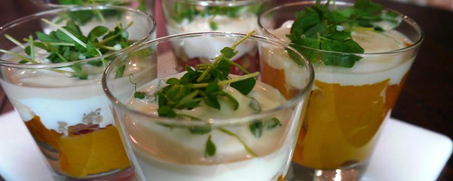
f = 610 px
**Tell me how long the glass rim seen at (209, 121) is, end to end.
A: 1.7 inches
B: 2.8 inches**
B

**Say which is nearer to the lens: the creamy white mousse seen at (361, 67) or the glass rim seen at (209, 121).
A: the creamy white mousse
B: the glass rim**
B

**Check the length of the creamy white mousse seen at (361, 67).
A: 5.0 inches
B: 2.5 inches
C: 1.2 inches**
B

